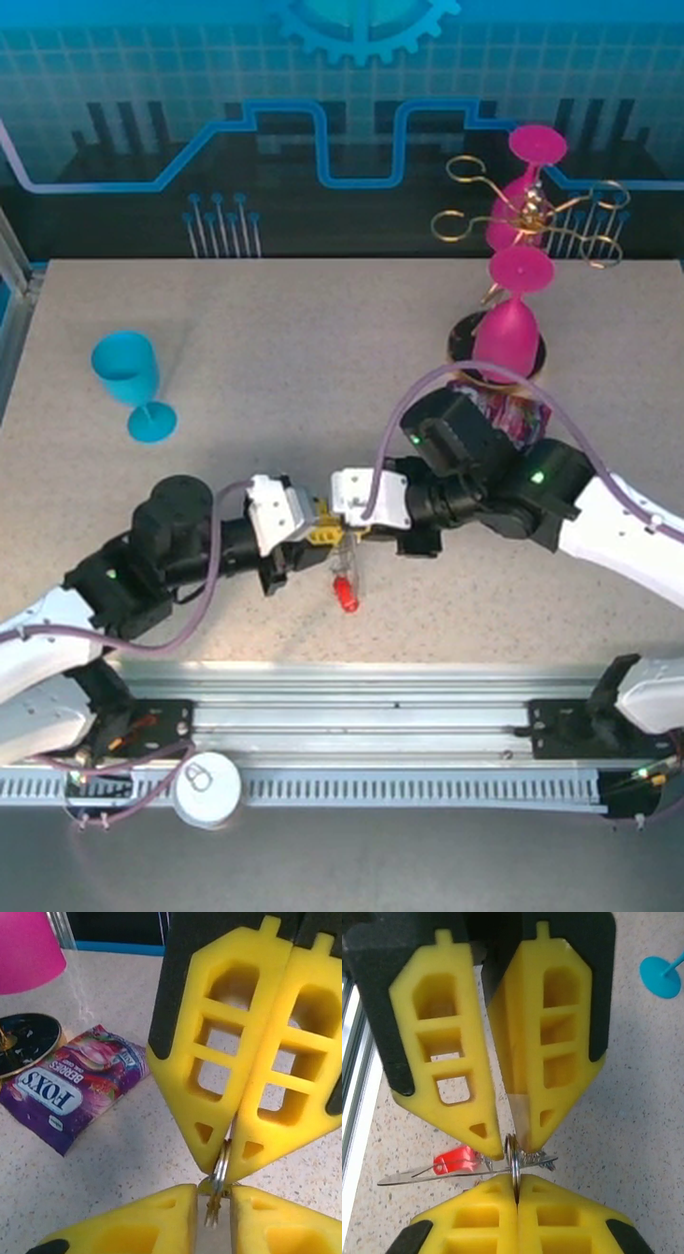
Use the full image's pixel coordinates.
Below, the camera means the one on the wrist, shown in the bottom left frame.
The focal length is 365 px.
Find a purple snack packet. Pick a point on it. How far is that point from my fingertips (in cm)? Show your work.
Where the fingertips would meet: pixel (213, 1205), depth ~ 9.3 cm
Purple snack packet: pixel (79, 1087), depth ~ 39.6 cm
Forward = object depth - fingertip depth = 39.6 - 9.3 = 30.3 cm
Right of the fingertips ~ -14.2 cm
Down from the fingertips ~ -1.7 cm
Straight-line distance = sqrt(forward**2 + right**2 + down**2) = sqrt(30.3**2 + (-14.2)**2 + (-1.7)**2) = 33.5 cm
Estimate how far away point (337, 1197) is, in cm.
30.7
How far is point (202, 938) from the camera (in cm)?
7.8
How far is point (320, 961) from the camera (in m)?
0.074
